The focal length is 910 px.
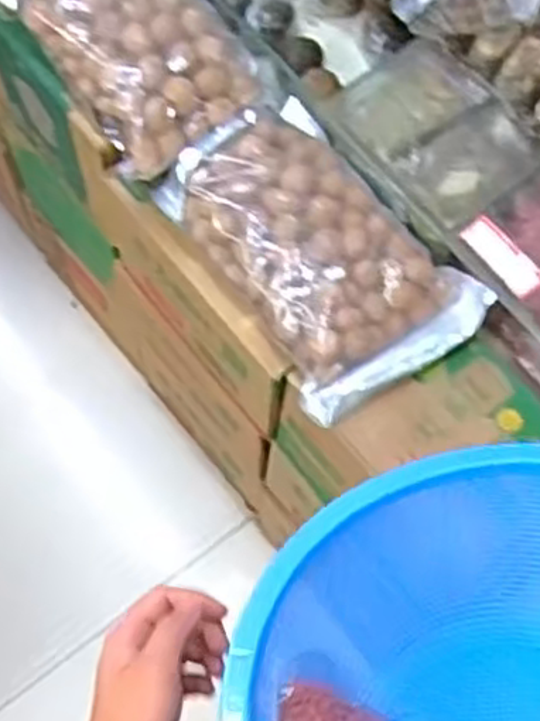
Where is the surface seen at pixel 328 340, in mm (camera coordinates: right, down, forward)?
(57, -18, 918)

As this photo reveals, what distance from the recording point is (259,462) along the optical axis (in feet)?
3.993

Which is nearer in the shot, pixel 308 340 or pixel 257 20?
pixel 308 340

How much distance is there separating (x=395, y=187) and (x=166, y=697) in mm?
646

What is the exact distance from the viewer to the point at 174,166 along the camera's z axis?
38.86 inches

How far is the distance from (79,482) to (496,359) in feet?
4.010

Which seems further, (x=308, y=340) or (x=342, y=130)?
(x=342, y=130)

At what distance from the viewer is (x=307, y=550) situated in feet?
1.790

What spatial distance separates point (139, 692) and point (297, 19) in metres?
0.859

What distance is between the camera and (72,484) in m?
1.989

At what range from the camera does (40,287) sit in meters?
1.843

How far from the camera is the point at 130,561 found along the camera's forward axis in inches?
79.66

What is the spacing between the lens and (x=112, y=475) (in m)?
2.026

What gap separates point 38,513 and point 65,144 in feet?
3.459

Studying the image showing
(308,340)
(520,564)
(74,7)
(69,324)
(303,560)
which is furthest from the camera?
(69,324)

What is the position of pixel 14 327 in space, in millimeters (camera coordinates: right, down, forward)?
(-527, -68, 1873)

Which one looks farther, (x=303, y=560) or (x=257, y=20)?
(x=257, y=20)

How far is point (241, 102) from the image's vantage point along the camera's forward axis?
1.018m

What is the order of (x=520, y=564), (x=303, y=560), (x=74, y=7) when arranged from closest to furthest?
(x=303, y=560) < (x=520, y=564) < (x=74, y=7)

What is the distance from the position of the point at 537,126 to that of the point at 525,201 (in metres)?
0.078

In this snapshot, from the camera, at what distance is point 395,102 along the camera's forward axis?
102.3 cm

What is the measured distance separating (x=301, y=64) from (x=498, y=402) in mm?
448

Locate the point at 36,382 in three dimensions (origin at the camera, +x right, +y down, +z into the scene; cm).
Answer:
(-49.8, 4.7, 192.2)
